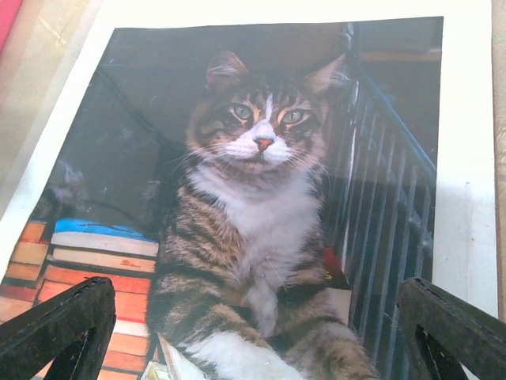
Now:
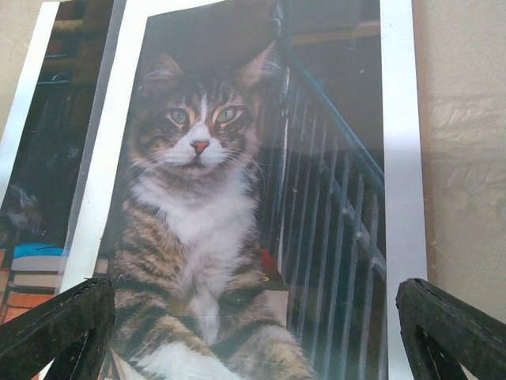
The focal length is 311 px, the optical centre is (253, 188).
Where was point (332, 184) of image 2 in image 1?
[399, 193]
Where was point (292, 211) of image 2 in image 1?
[357, 215]
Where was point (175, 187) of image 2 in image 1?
[236, 179]
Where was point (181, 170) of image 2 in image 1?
[242, 164]
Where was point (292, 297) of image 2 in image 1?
[355, 296]
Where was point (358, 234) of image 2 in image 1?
[424, 243]
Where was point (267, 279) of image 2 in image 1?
[330, 277]
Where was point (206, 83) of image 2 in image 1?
[273, 84]
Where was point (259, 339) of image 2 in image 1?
[319, 335]
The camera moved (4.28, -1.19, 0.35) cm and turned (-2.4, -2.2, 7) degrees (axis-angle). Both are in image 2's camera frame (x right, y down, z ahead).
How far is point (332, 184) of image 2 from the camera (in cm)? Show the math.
In image 1: (399, 193)
Lens distortion: small
Corrected for the turn = (399, 193) rotated by (2.4, 2.2, -7) degrees = (413, 161)
Disparity in x = 413 - 332 = 81 px
Pixels from centre = 413 - 253 = 160 px
Depth = (focal length · move right - pixels from centre · move ahead) / disparity = (311 · 4.28 - 160 · 0.35) / 81 = (1331.08 - 56) / 81 = 1275.08 / 81 = 15.7 cm
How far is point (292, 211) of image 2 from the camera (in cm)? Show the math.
In image 1: (357, 215)
Lens distortion: small
Corrected for the turn = (357, 215) rotated by (2.4, 2.2, -7) degrees = (372, 188)
Disparity in x = 372 - 292 = 80 px
Pixels from centre = 372 - 253 = 119 px
Depth = (focal length · move right - pixels from centre · move ahead) / disparity = (311 · 4.28 - 119 · 0.35) / 80 = (1331.08 - 41.65) / 80 = 1289.43 / 80 = 16.1 cm
